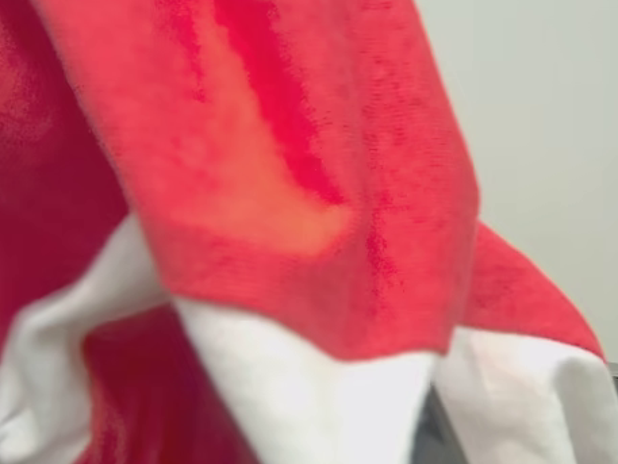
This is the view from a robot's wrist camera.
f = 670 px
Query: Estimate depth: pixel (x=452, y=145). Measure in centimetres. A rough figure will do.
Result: The depth is 10 cm.
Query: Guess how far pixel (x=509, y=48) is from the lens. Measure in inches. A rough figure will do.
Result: 28 in.
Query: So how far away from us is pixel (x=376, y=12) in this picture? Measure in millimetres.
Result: The camera is 97 mm from pixel (x=376, y=12).
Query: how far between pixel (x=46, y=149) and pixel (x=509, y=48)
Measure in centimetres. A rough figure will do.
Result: 69 cm or so.
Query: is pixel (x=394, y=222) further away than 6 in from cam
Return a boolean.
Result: False
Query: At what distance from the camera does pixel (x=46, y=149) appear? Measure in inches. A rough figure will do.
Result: That's 4 in.
